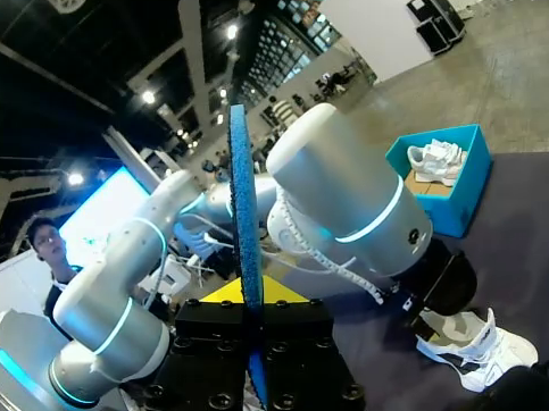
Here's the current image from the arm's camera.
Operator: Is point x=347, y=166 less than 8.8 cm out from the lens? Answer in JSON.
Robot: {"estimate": false}
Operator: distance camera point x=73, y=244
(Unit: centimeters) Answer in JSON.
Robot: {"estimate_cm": 131.2}
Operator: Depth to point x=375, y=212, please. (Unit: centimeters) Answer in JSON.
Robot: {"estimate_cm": 20.2}
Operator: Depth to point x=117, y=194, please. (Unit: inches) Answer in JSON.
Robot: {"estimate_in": 61.0}
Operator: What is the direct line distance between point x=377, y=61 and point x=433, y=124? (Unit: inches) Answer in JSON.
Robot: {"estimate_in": 149.7}
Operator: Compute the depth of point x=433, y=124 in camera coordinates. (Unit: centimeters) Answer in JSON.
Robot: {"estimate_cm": 230.8}
